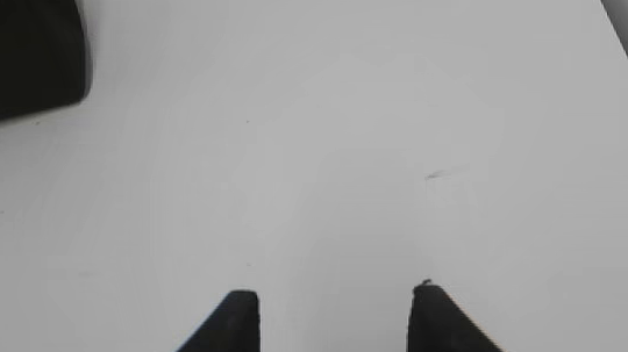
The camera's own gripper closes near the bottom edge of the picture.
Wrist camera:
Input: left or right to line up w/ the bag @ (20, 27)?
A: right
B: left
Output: B
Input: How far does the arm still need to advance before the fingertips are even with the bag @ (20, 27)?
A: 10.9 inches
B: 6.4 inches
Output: A
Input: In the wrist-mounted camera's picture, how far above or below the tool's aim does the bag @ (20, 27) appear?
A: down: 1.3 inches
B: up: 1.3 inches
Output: B
